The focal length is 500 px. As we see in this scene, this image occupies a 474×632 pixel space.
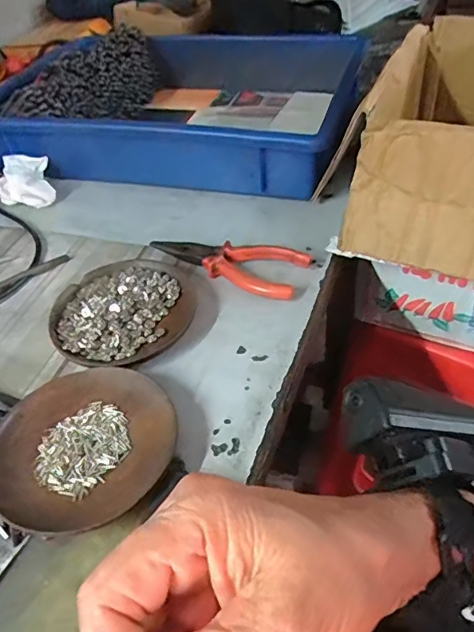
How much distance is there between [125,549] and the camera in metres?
0.15

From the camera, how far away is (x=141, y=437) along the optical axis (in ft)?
1.03

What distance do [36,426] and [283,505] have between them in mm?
218

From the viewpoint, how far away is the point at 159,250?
1.503ft

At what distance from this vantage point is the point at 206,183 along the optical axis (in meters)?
0.53

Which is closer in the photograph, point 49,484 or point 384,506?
point 384,506

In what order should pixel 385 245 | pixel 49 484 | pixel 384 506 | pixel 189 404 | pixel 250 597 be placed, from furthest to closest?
pixel 385 245 → pixel 189 404 → pixel 49 484 → pixel 384 506 → pixel 250 597

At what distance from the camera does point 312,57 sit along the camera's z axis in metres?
0.65

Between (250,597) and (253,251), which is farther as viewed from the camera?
(253,251)

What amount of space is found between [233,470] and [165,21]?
0.74 metres

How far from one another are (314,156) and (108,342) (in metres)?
0.26

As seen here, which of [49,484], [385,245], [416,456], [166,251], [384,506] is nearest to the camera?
[384,506]

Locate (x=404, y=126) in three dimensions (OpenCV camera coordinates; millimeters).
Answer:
(129, -146, 382)

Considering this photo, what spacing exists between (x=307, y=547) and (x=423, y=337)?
1.378 ft

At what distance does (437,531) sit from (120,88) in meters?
0.63

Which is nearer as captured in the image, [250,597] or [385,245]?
[250,597]

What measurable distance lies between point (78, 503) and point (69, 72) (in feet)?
1.59

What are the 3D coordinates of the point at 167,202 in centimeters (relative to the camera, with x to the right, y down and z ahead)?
(-7.4, -12.1, 52.7)

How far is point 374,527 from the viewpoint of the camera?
17.4cm

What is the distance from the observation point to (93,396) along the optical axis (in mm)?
341

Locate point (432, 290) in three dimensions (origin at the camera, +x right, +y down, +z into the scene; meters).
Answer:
(0.189, -0.024, 0.477)

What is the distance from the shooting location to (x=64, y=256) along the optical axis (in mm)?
471

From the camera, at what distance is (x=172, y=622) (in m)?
0.17
